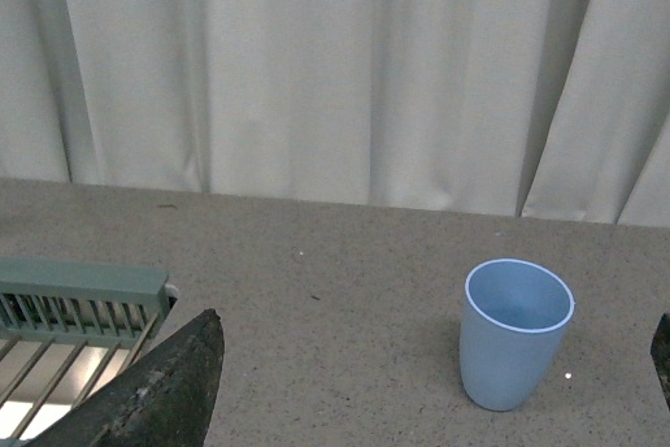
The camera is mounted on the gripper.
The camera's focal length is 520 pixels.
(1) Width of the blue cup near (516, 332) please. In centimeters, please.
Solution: It's about 7.2 centimeters across.
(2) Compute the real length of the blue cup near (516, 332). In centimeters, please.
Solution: Probably 11.6 centimeters.
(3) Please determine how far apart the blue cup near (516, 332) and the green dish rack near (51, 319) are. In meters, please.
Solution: Around 0.436 meters, point to point.
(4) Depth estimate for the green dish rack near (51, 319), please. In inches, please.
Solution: It's about 19.5 inches away.
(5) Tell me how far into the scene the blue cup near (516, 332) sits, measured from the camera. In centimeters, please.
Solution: The blue cup near (516, 332) sits about 33.8 centimeters away.
